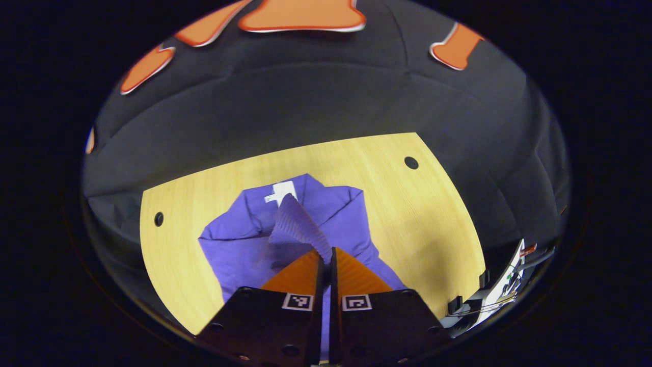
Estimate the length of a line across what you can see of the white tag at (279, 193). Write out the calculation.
Actual size ≈ 8.3 cm
Opposite edges: (264, 198), (294, 189)
Size in pixels = sqrt((294 - 264)^2 + (198 - 189)^2) = 31 px
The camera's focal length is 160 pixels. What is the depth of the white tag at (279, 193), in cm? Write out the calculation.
Distance = focal length * actual size / size in pixels = 160 * 8.3 / 31 = 42.8 cm
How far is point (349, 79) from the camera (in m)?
0.249
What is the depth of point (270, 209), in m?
0.386
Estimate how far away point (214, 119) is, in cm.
25.0
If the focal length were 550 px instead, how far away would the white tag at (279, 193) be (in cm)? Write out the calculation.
Distance = focal length * actual size / size in pixels = 550 * 8.3 / 31 = 147.3 cm
